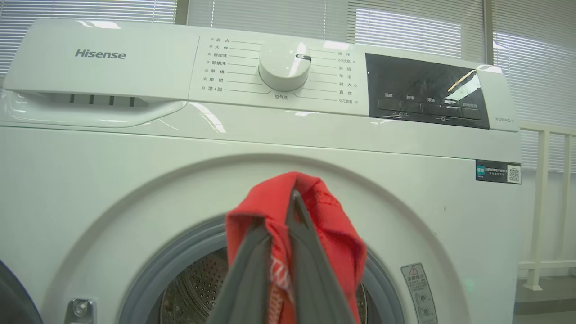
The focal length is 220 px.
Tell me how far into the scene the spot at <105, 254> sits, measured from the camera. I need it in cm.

Roughly 22.7 centimetres

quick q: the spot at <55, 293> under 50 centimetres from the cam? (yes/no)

Yes

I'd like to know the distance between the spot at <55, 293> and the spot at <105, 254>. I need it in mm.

Roughly 74 millimetres

